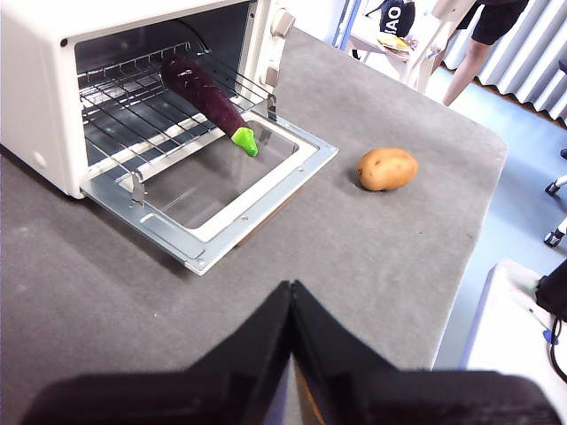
Question: i need the depth for the spot at pixel [544, 214]
Give it in cm. No need to be exact.
Answer: 208

Question: Which sits in front relative to the camera, the spot at pixel [17, 135] or the spot at pixel [444, 225]?
Answer: spot at pixel [17, 135]

Question: What's the range from the camera to the spot at pixel [312, 301]? Give it in cm. No need to be exact.
Answer: 11

Question: Estimate the camera's range to the spot at pixel [369, 350]. Give it in cm. No need to be exact.
Answer: 9

Question: Verify: the spot at pixel [485, 104] has smaller depth from the camera than the spot at pixel [346, 398].
Answer: no

Question: The spot at pixel [444, 225] from the spot at pixel [544, 214], distance? Give it in cm. No need to be exact.
Answer: 184

Question: Next, the distance between the spot at pixel [485, 104] and the spot at pixel [369, 350]. Give it in cm. No need to be exact.
Answer: 324

